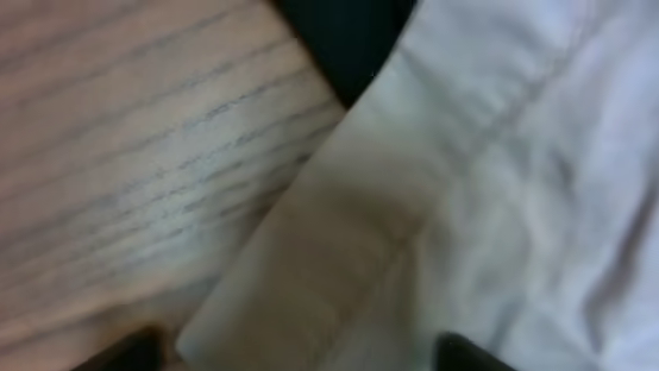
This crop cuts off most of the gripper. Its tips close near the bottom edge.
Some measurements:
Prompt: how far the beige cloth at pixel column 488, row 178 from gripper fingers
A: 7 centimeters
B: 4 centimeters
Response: A: 7 centimeters

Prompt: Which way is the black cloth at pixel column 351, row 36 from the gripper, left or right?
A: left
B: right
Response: B: right

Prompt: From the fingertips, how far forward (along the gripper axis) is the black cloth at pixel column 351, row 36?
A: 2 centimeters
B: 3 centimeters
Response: B: 3 centimeters

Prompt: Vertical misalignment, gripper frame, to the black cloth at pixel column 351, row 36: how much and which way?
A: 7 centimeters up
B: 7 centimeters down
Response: A: 7 centimeters up

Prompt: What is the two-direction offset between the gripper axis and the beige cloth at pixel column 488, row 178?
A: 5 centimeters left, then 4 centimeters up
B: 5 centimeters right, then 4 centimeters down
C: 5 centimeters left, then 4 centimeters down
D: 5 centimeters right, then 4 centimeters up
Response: D: 5 centimeters right, then 4 centimeters up

